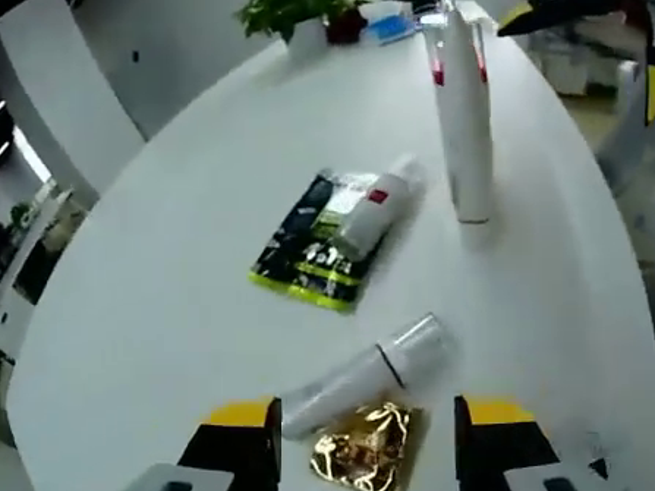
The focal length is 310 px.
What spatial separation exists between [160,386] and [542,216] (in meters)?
0.388

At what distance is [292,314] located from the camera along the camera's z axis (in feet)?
0.821

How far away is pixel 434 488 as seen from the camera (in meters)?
0.131

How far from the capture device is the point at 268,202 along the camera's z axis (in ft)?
1.202

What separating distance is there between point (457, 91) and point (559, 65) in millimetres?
2158

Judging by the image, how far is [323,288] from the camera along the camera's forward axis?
0.253 metres

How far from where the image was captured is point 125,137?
223.0 cm

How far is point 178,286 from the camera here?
1.091 feet

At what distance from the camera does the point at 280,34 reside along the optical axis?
0.770 metres

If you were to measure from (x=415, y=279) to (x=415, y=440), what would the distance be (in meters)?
0.119

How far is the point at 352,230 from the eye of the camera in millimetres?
245

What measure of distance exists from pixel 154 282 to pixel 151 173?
43.0 centimetres

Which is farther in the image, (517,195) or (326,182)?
(326,182)

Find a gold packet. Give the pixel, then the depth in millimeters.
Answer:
(367, 449), 160 millimeters

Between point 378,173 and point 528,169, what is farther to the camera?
point 378,173

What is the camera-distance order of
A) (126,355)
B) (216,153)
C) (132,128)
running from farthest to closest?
1. (132,128)
2. (216,153)
3. (126,355)

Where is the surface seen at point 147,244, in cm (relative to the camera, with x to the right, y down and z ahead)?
(-28.7, -0.7, 43.4)

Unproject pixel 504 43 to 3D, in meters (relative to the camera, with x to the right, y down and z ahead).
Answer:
(0.399, -0.494, 0.531)

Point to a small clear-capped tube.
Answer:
(368, 373)
